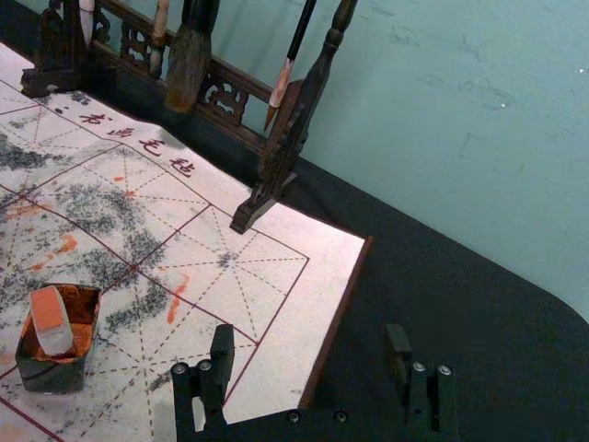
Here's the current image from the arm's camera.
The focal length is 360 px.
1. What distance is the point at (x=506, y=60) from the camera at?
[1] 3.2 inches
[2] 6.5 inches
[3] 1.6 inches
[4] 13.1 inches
4
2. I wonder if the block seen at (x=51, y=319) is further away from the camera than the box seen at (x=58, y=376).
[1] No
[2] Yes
1
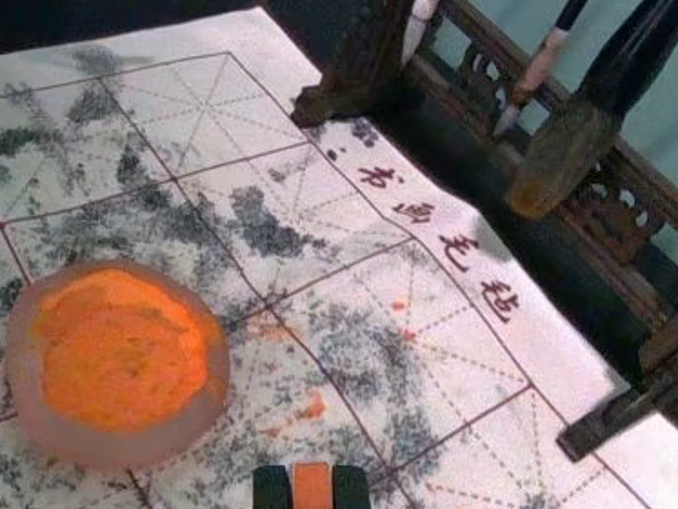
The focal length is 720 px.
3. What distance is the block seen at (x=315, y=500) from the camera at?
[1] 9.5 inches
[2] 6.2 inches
2
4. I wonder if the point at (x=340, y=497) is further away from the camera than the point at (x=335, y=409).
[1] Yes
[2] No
2
